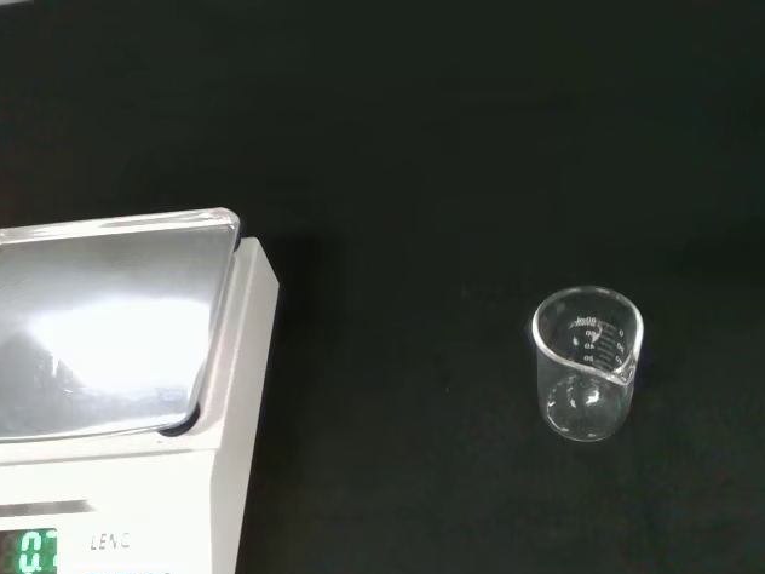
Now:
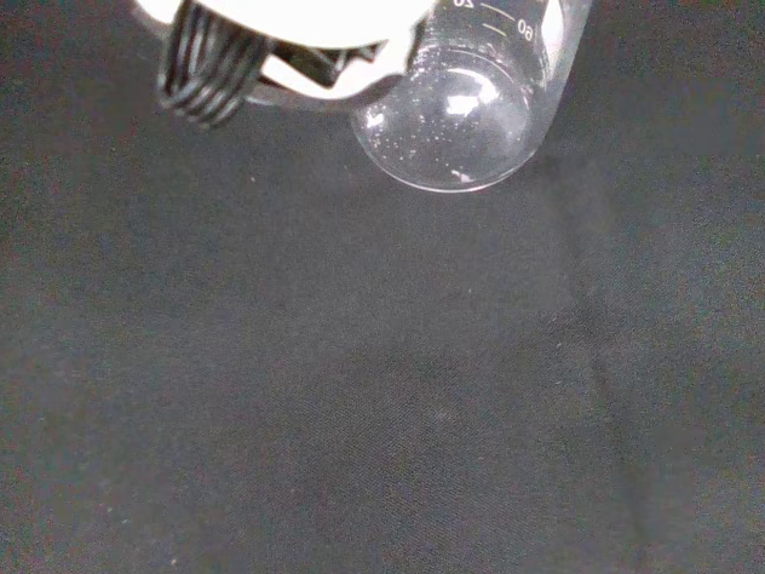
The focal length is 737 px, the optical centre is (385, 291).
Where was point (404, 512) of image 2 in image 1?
out of view
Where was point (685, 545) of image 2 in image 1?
out of view
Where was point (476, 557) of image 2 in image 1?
out of view
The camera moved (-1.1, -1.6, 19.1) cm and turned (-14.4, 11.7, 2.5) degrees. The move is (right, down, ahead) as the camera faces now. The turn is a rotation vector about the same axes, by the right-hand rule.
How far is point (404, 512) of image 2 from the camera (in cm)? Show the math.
Match in image 1: out of view, so can't triangulate
Estimated depth ≈ 21.1 cm
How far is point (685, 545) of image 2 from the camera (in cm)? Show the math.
Match in image 1: out of view, so can't triangulate
Estimated depth ≈ 20.7 cm
